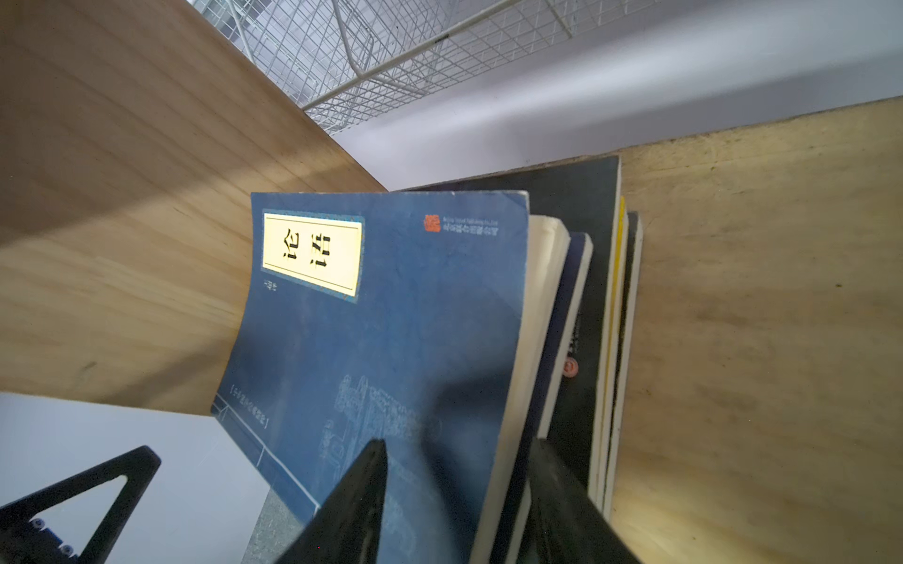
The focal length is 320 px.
From the viewpoint of someone standing in front of the camera but facing away from the lens, on which side, right or left, does the top navy book seen at column 381, row 317 sit relative to the black book seen at column 586, row 220? Left.
If this photo were flipped top-to-bottom, which side of the black book seen at column 586, row 220 would the top navy book seen at column 381, row 317 be on: right or left? Left.
